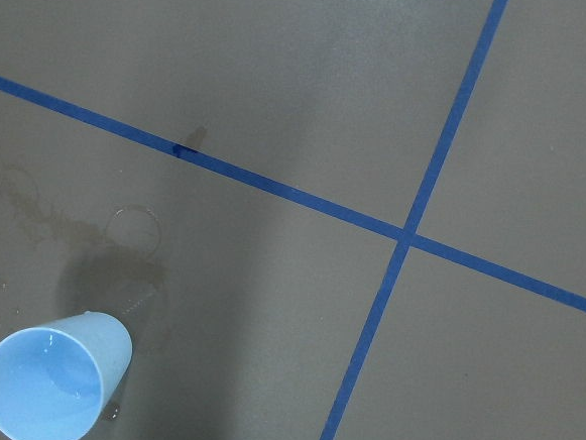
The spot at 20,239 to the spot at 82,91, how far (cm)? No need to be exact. approximately 13 centimetres
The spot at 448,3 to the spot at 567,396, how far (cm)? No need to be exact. approximately 32 centimetres
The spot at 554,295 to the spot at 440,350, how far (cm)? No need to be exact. approximately 10 centimetres
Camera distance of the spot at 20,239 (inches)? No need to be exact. approximately 14 inches
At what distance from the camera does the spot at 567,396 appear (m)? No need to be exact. approximately 0.37 metres
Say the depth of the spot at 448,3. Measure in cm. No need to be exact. approximately 35 centimetres
